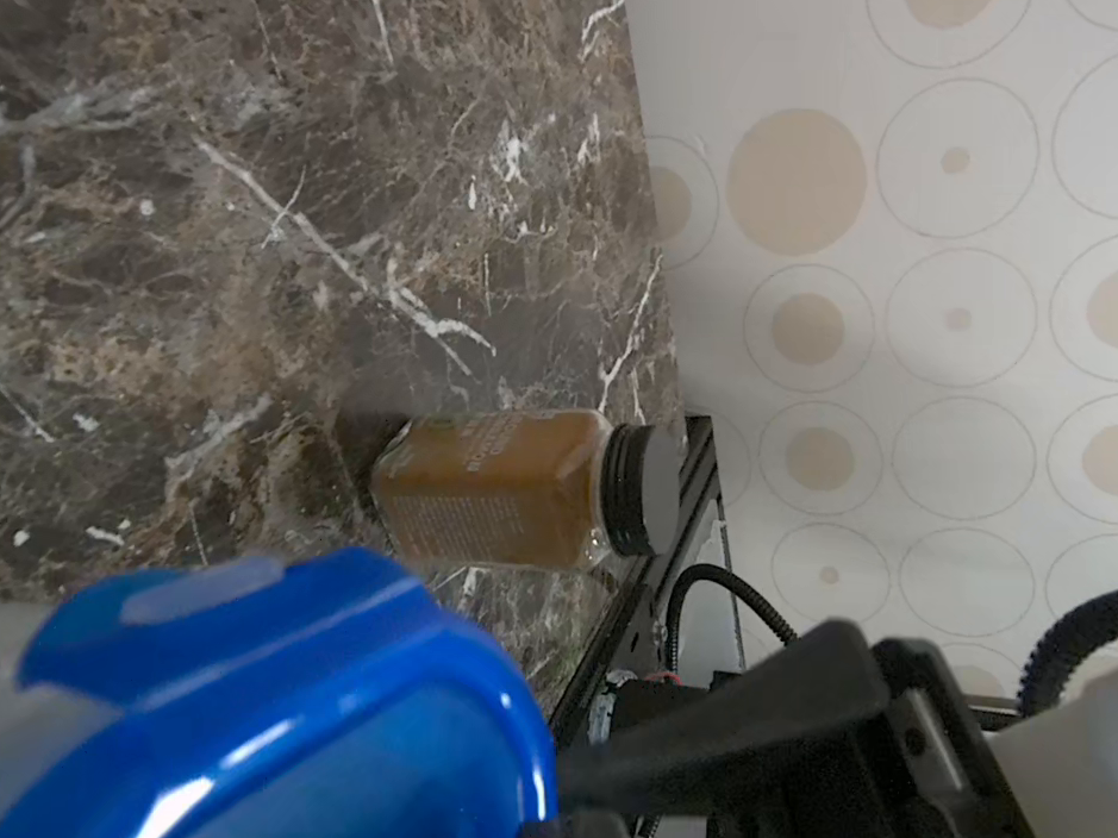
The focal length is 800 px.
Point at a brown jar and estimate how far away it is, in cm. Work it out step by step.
Position in the image: (505, 489)
Edge pixels: (370, 489), (678, 489)
Size in pixels = 678 − 370 = 308 px
Physical size ≈ 11.1 cm
Distance = focal length × physical size ÷ size in pixels = 800 × 11.1 ÷ 308 = 28.8 cm
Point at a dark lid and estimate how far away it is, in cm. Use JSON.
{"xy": [639, 455], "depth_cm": 26.0}
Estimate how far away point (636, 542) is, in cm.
26.2
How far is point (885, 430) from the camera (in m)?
0.669
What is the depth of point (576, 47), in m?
0.477
